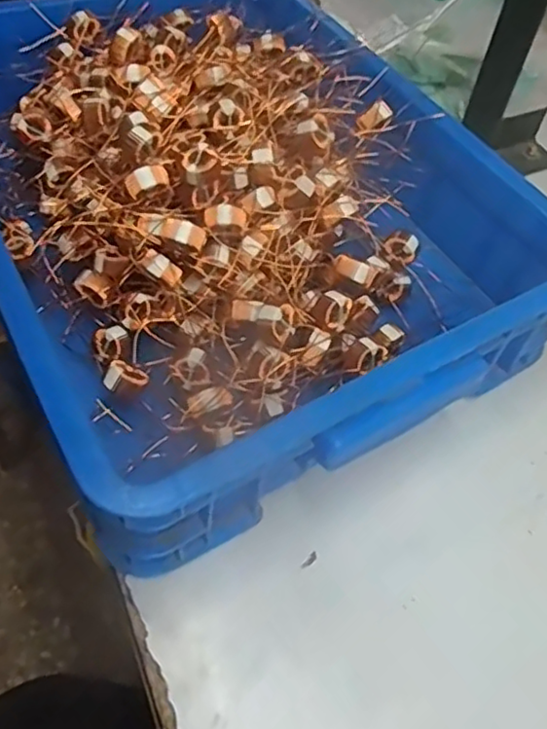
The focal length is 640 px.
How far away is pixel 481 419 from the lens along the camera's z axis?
0.421 m

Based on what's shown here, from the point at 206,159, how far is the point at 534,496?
0.920 ft

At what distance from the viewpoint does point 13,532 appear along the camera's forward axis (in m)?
1.068

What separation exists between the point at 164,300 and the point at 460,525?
22.2 cm

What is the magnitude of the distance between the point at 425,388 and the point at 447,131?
19.3 cm

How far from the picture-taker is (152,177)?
35.5 centimetres

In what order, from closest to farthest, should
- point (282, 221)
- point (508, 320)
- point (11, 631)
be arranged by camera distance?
1. point (508, 320)
2. point (282, 221)
3. point (11, 631)

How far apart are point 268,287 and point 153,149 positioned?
11.0 cm

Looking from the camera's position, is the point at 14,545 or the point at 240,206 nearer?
the point at 240,206

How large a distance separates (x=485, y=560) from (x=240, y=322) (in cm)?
19.3

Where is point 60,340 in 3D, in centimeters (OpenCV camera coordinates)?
(-13.5, -1.6, 40.6)

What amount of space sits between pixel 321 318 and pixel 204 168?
0.111 metres

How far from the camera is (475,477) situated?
39.5 cm

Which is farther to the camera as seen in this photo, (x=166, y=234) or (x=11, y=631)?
(x=11, y=631)

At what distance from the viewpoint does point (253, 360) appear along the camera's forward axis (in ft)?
1.210

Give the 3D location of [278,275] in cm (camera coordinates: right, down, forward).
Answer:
(0.3, -5.7, 40.3)

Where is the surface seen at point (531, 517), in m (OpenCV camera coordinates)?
(0.152, 0.089, 0.389)

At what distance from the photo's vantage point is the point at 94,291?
38.5cm

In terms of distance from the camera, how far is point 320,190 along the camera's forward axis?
1.268 feet

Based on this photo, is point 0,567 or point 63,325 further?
point 0,567

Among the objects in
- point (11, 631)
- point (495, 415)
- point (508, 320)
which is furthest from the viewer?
point (11, 631)

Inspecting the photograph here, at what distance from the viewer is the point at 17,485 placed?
3.600 ft

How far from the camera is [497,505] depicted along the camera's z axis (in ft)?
1.271
